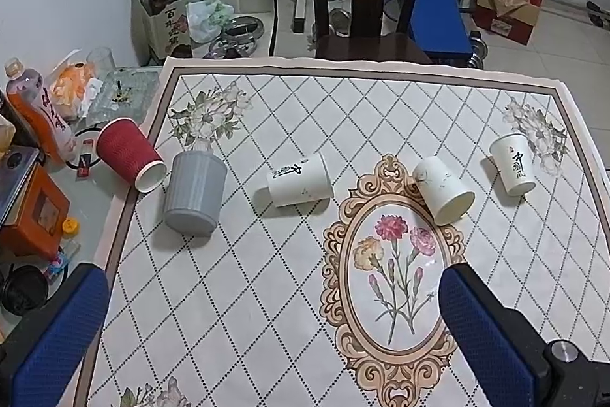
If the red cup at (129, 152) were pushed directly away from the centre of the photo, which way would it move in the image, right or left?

Left.

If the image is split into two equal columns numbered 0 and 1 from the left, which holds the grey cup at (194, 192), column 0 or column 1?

Column 0.

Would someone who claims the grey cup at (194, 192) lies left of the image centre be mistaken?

No.

